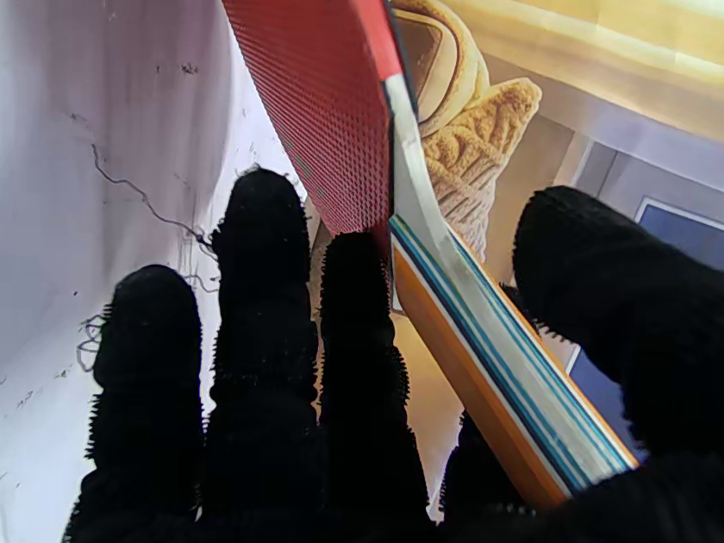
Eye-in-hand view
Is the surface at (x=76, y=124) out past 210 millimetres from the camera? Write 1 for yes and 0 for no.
0
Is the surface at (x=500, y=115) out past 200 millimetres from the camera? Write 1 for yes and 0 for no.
1
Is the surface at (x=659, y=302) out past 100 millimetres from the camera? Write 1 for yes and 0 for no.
0
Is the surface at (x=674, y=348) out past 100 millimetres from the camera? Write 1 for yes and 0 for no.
0
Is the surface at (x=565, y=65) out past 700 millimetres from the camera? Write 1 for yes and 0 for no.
0
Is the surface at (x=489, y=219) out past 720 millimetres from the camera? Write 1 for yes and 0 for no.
0
